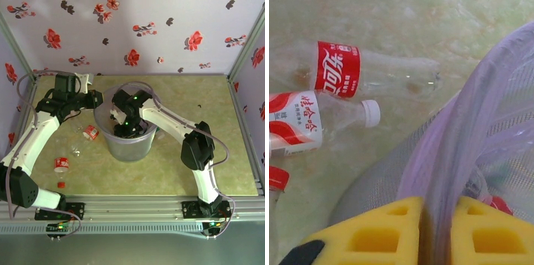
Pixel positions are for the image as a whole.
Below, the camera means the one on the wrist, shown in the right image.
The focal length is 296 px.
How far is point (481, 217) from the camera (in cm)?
7.6
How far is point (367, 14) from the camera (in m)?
0.439
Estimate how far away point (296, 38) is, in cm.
37.3
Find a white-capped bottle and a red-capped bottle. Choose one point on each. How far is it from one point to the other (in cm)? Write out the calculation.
White-capped bottle: at (288, 121), depth ≈ 27.5 cm
Red-capped bottle: at (334, 69), depth ≈ 31.9 cm
Difference in the image plane ≈ 6.1 cm
Depth difference = 31.9 − 27.5 = 4.4 cm
Distance = √(difference in the image plane² + depth difference²) = √(6.1² + 4.4²) = 7.5 cm
